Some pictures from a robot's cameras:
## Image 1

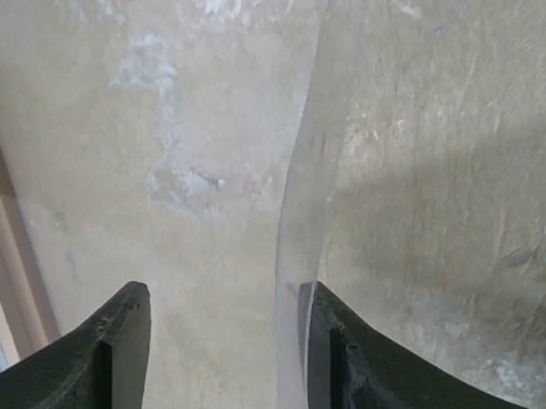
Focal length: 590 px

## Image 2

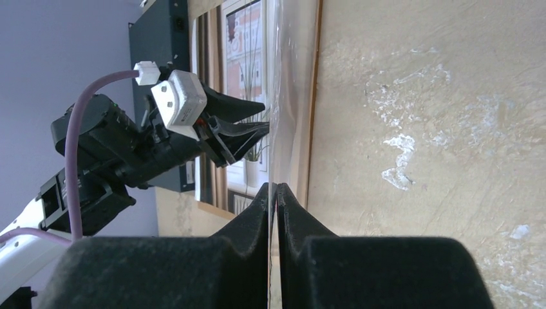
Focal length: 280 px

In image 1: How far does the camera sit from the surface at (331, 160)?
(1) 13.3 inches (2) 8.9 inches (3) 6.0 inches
3
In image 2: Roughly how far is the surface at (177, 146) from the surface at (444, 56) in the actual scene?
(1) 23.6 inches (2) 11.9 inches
2
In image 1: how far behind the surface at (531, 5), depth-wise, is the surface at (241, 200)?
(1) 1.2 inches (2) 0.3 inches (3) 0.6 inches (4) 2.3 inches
4
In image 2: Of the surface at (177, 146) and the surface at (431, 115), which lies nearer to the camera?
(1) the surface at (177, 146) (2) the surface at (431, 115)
2
